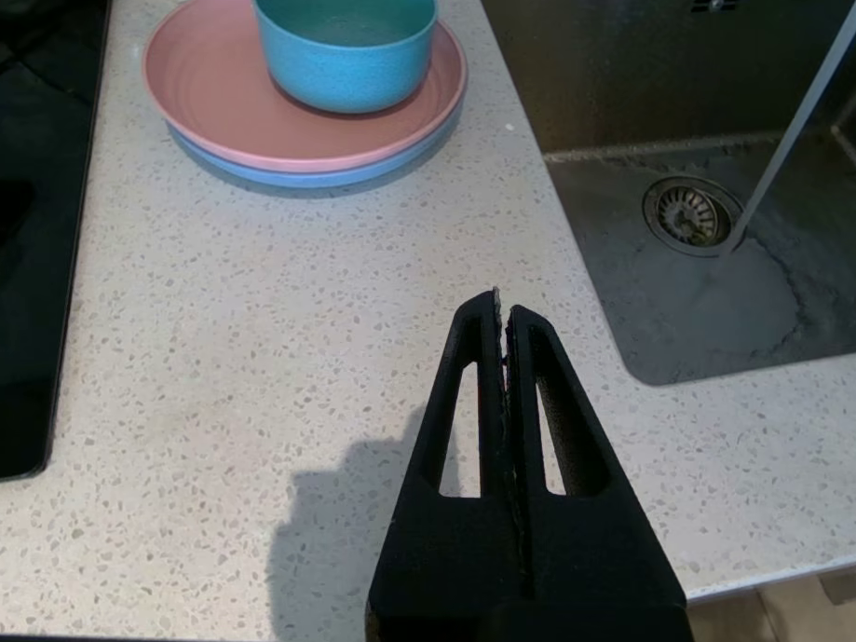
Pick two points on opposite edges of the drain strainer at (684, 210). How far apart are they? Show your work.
Real span ~ 9.6 cm
Edge pixels: (646, 193), (729, 232)
Span in the image = sqrt((729 - 646)**2 + (232 - 193)**2) = 92 px
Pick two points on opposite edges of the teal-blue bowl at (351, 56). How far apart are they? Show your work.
Real span ~ 9.4 cm
Edge pixels: (264, 56), (429, 56)
Span in the image = 429 - 264 = 165 px
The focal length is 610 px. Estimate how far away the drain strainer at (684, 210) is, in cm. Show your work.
Distance = focal length * real span / span in the image = 610 * 9.6 / 92 = 63.7 cm
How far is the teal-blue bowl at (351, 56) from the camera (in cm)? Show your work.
Distance = focal length * real span / span in the image = 610 * 9.4 / 165 = 34.8 cm
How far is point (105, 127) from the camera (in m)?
0.353
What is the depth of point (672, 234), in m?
0.638
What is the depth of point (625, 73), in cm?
62.1
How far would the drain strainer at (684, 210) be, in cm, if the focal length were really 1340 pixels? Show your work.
Distance = focal length * real span / span in the image = 1340 * 9.6 / 92 = 139.8 cm
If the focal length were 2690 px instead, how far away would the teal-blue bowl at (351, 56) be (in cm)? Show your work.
Distance = focal length * real span / span in the image = 2690 * 9.4 / 165 = 153.2 cm
